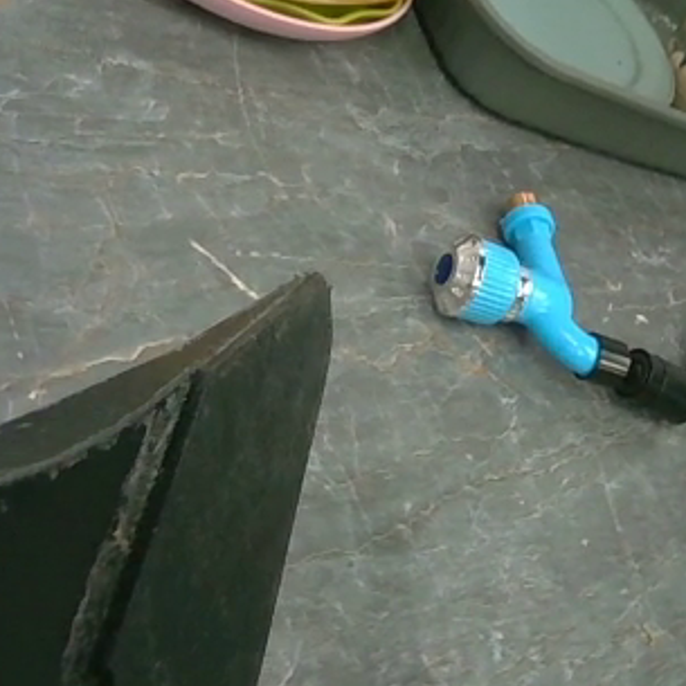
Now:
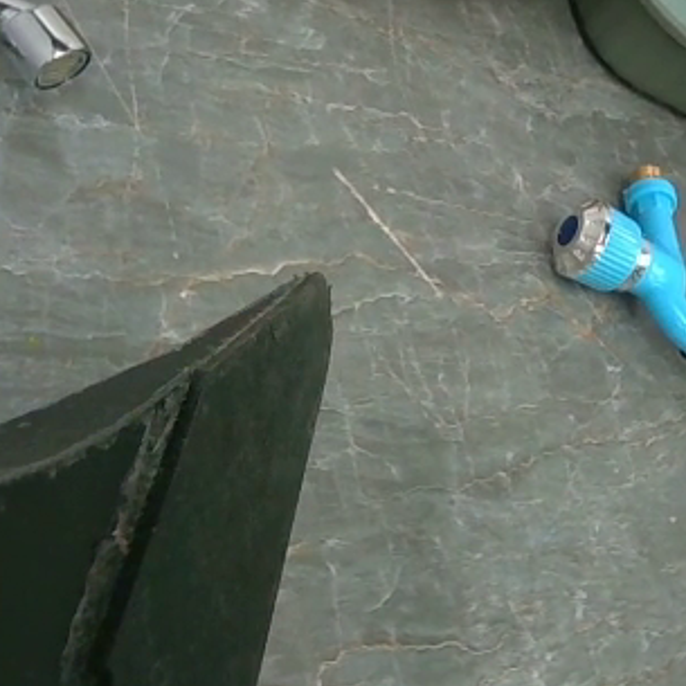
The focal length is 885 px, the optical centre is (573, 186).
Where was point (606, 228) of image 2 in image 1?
[480, 261]
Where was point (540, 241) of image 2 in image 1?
[419, 283]
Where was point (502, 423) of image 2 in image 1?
[397, 475]
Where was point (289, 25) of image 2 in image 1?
[127, 99]
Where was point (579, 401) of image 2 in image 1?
[475, 439]
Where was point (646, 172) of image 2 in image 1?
[521, 199]
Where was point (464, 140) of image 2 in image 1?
[328, 192]
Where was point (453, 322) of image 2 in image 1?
[334, 379]
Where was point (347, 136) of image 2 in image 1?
[202, 204]
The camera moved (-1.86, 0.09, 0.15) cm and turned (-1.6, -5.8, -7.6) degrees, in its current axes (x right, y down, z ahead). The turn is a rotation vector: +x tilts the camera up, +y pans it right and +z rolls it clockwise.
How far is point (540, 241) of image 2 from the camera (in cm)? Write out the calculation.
In image 1: (419, 283)
Lens distortion: small
Without the rotation = (419, 283) rotated by (1.6, 5.8, 7.6) degrees = (500, 242)
Disparity in x = 500 − 540 = -40 px
Pixels from centre = 500 − 573 = -73 px
Depth = (focal length × move right − pixels from centre × move ahead) / disparity = (885 × (-1.86) − (-73) × 0.15) / (-40) = (-1646.1 − (-10.95)) / (-40) = -1635.15 / (-40) = 40.9 cm
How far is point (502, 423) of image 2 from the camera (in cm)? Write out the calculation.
In image 1: (397, 475)
Lens distortion: small
Without the rotation = (397, 475) rotated by (1.6, 5.8, 7.6) degrees = (455, 424)
Disparity in x = 455 − 502 = -47 px
Pixels from centre = 455 − 573 = -118 px
Depth = (focal length × move right − pixels from centre × move ahead) / disparity = (885 × (-1.86) − (-118) × 0.15) / (-47) = (-1646.1 − (-17.7)) / (-47) = -1628.4 / (-47) = 34.6 cm
